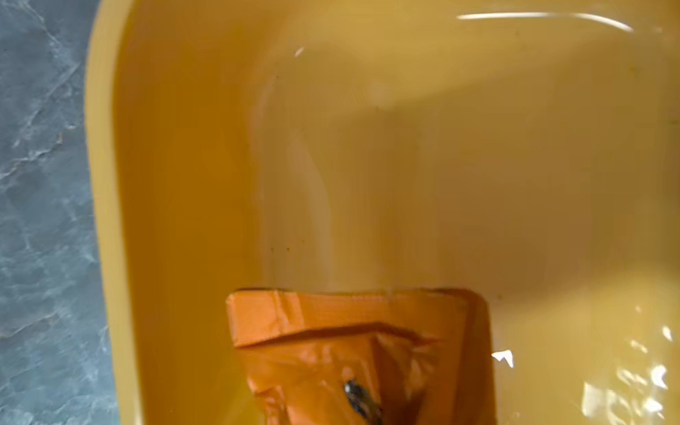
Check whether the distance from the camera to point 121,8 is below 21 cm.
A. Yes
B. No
A

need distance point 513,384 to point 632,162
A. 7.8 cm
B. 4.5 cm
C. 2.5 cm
A

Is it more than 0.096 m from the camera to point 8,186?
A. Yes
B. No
A

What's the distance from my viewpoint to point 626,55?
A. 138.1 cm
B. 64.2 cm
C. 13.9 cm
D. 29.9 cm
C

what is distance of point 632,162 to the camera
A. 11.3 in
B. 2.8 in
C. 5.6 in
C

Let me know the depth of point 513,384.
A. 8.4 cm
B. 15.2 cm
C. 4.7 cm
B

